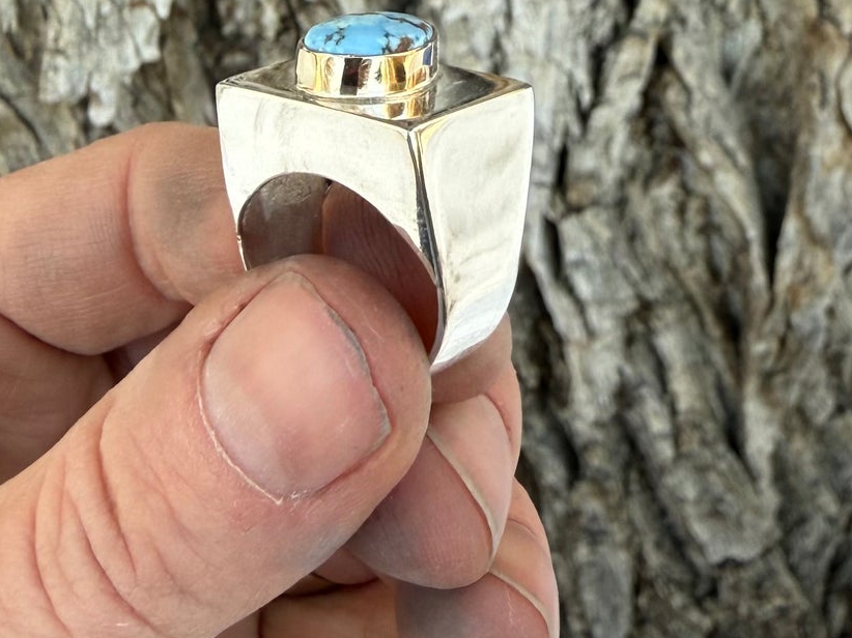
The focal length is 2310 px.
Give me the longest visible dimension of the blue turquoise stone. (in m)
-> 0.012 m.
Work out how far the square signet ring at (388,161) is from the blue turquoise stone at (367,34). (in m)
-> 0.012 m.
Tell me the distance from the camera to the square signet ring at (388,161).
A) 0.424 m
B) 0.210 m
C) 0.857 m
D) 1.732 m
-> B) 0.210 m
